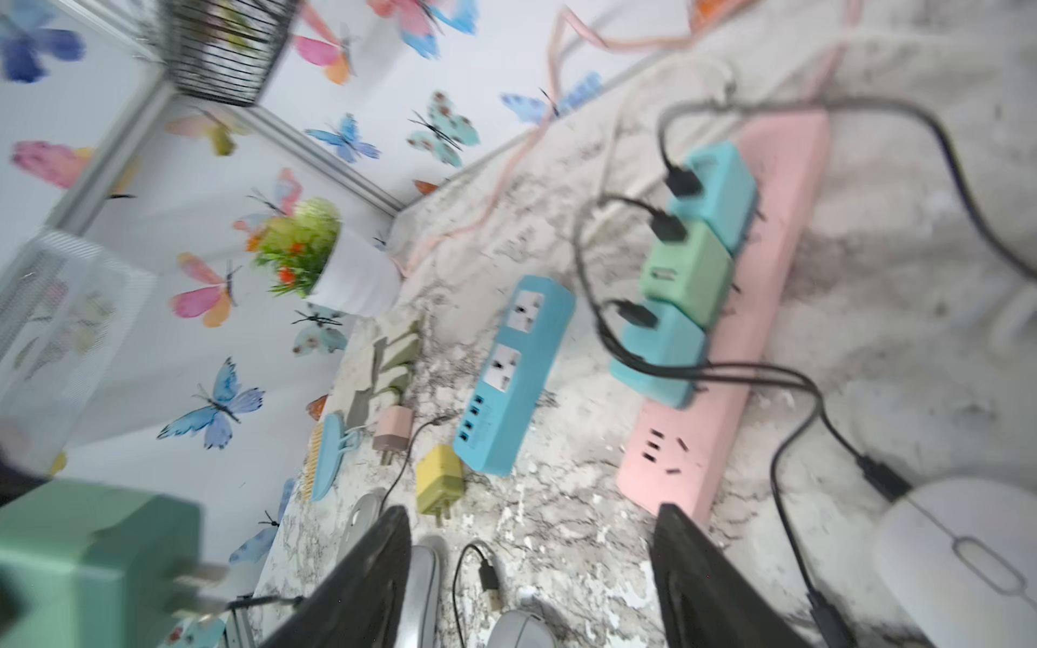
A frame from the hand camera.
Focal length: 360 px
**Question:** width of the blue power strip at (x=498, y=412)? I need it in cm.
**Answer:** 5.3 cm

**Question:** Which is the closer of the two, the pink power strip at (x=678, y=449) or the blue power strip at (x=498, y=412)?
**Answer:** the pink power strip

